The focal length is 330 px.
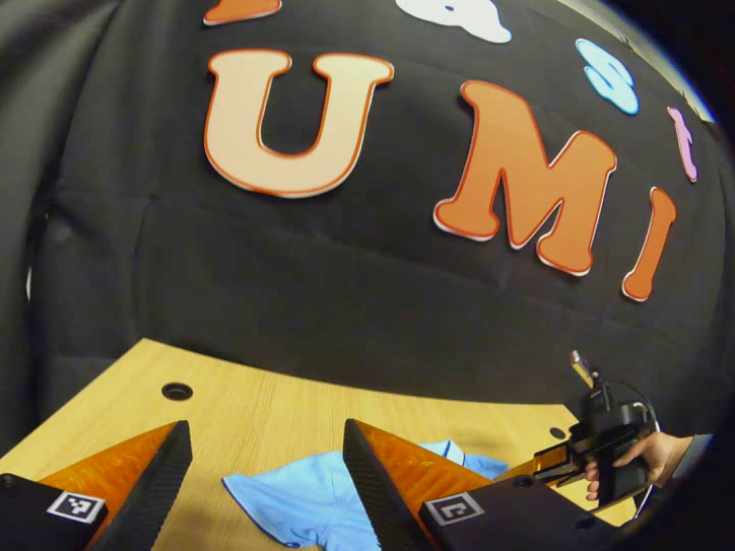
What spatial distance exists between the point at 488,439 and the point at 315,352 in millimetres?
423

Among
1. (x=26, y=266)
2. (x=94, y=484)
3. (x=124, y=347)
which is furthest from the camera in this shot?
(x=124, y=347)

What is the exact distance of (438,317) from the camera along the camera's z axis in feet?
1.97

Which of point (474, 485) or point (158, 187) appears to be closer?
point (474, 485)

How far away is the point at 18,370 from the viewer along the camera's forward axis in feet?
1.02

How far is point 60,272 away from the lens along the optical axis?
412mm

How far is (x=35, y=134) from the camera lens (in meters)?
0.28

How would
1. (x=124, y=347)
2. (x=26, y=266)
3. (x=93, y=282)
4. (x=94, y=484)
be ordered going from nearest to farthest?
(x=94, y=484) < (x=26, y=266) < (x=93, y=282) < (x=124, y=347)

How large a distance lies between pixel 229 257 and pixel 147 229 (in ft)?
0.68

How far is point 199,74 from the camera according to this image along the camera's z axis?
0.48m

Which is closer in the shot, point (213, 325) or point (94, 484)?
point (94, 484)

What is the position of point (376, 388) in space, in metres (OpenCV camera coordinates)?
(0.030, 0.266, 0.651)

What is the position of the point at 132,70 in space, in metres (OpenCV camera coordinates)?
(-0.428, -0.500, 0.406)

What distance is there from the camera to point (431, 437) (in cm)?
53.2

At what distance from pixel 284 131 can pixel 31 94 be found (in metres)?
0.49

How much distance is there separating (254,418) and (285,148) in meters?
0.53

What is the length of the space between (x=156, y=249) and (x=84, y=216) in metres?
0.18

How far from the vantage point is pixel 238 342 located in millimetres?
609

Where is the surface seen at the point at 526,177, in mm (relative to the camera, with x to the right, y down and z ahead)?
(300, -193, 512)

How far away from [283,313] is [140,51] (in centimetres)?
72.0

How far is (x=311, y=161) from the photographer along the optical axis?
0.52 metres

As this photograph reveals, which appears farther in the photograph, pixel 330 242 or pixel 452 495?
pixel 330 242

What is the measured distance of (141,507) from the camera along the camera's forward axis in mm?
56
